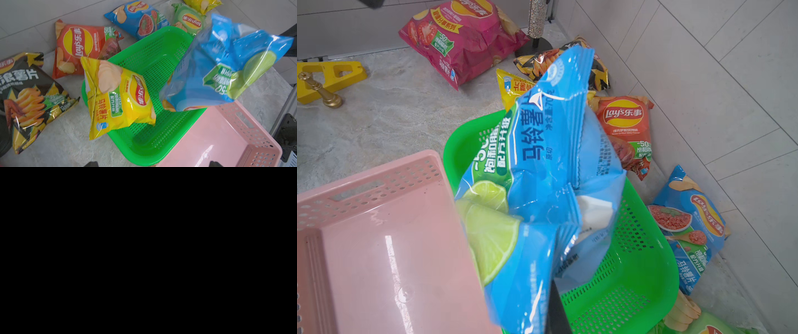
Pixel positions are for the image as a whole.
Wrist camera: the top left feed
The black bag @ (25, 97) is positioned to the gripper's left.
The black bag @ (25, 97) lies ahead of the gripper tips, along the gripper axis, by 17.3 cm.
